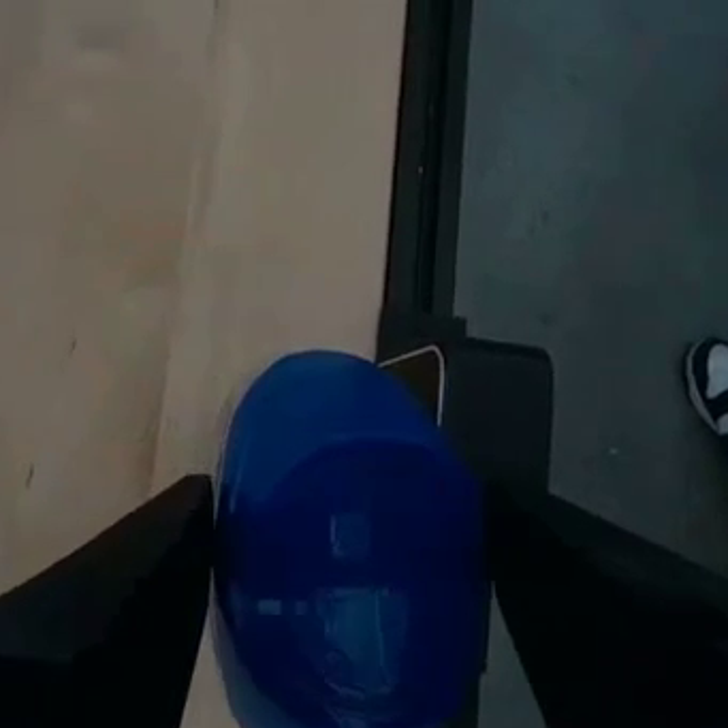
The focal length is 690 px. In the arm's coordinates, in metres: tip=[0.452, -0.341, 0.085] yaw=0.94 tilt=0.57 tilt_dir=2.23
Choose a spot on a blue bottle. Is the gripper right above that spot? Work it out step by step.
Blue bottle: at (344, 543)
Where the gripper would land: (358, 511)
Offset right in the image ≈ -0.006 m
Offset up in the image ≈ -0.005 m
Image right, in the arm's axes = (cos(yaw), sin(yaw)) = (cos(0.94), sin(0.94)) = (0.590, 0.808)
Image up, in the arm's axes = (-sin(yaw), cos(yaw)) = (-0.808, 0.590)
Move = offset right × image right + offset up × image up = -0.006 × (0.590, 0.808) + (-0.005) × (-0.808, 0.590) = (0.001, -0.008) m
Target = tip + move = (0.452, -0.341) + (0.001, -0.008) = (0.453, -0.349) m
Distance to move = √(0.001² + (-0.008)²) = 0.008 m
Lined up (within 0.02 m)? 0.008 < 0.02, so yes
